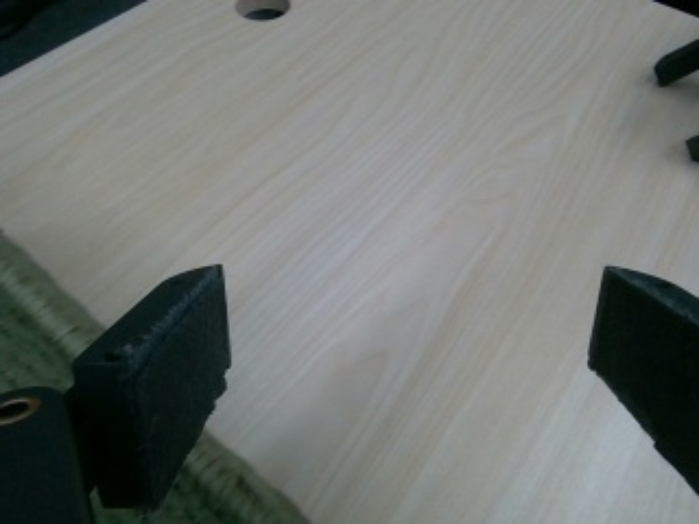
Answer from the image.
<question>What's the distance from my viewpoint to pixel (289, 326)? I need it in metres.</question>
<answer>0.264 metres</answer>
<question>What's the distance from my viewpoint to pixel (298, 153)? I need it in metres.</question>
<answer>0.334 metres</answer>
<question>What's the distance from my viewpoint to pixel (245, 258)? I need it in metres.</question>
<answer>0.288 metres</answer>
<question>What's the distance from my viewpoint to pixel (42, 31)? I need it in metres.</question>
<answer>1.515 metres</answer>
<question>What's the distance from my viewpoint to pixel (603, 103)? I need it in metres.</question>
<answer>0.368 metres</answer>
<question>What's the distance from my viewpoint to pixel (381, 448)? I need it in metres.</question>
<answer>0.231 metres</answer>
